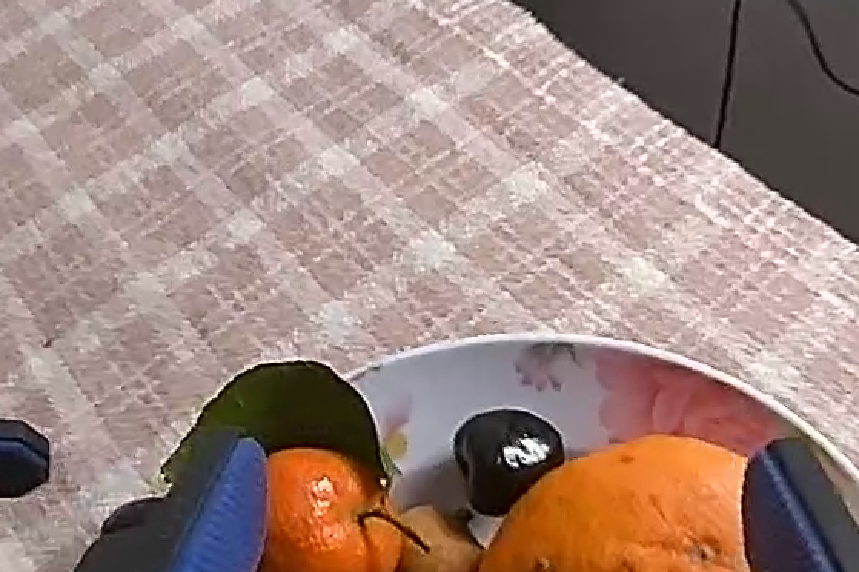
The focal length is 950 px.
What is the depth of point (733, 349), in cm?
26.7
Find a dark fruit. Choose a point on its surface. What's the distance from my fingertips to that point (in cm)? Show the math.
Where the fingertips would meet: at (504, 471), depth ≈ 12.9 cm
Dark fruit: at (503, 449), depth ≈ 20.5 cm
Forward = object depth - fingertip depth = 20.5 - 12.9 = 7.6 cm
Right of the fingertips ≈ 0.0 cm
Down from the fingertips ≈ 1.6 cm
Straight-line distance = √(forward² + right² + down²) = √(7.6² + 0.0² + 1.6²) = 7.8 cm
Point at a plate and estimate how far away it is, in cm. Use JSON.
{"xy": [606, 394], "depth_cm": 22.5}
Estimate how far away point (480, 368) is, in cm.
22.6
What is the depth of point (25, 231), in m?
0.291
